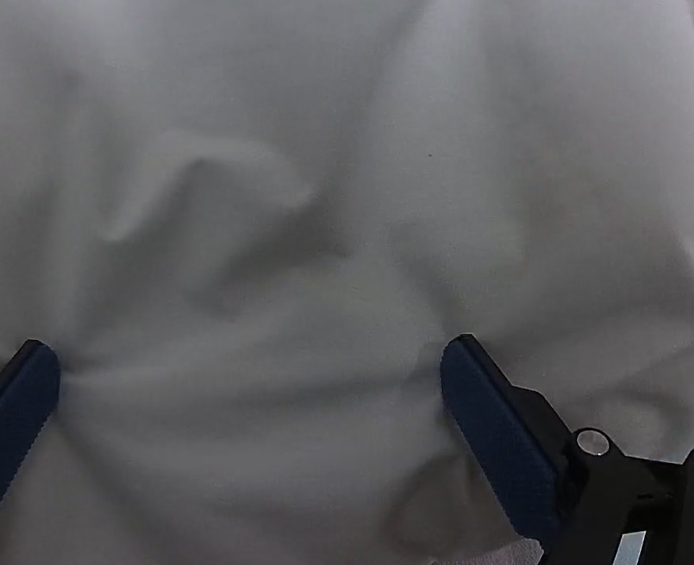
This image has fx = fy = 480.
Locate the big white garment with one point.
(x=175, y=55)
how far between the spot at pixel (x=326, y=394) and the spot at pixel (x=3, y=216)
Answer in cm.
Approx. 9.0 cm.
